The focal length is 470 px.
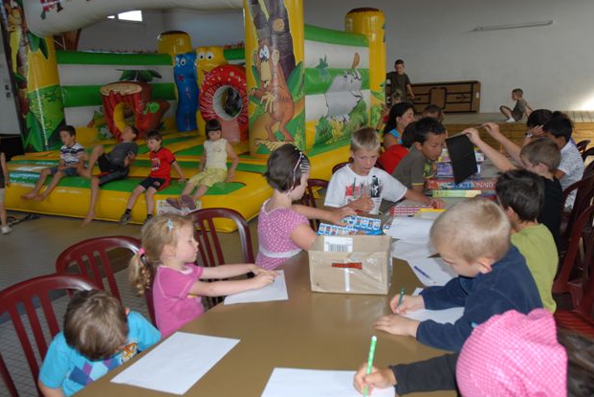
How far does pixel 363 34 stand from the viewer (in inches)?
305

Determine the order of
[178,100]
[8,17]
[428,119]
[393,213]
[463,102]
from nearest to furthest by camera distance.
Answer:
[393,213]
[428,119]
[8,17]
[178,100]
[463,102]

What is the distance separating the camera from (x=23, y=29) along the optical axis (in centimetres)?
653

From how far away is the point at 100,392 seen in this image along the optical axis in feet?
3.83

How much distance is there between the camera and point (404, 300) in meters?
1.51

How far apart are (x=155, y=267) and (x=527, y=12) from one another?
1302cm

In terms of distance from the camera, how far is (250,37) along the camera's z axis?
5405 mm

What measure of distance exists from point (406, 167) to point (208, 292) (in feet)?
6.26

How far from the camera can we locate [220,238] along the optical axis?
4.53 m

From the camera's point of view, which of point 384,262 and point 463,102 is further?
point 463,102

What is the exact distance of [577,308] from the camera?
2.11m

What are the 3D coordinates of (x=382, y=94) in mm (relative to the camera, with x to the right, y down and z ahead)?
(1505, -1843, 8363)

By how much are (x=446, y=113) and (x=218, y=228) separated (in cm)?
984

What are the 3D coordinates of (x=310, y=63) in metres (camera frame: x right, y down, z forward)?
(0.17, -1.70, 5.97)

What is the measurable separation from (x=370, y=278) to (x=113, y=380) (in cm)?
83

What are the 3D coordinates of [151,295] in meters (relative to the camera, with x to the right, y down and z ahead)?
(-0.60, 0.40, 1.95)

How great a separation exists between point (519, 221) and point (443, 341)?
71 centimetres

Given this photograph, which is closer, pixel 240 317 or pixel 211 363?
pixel 211 363

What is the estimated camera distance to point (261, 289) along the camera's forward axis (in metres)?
1.70

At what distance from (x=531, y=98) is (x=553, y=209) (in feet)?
37.7

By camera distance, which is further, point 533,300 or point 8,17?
point 8,17

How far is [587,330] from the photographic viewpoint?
1.71m

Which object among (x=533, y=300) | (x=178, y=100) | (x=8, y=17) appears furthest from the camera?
(x=178, y=100)
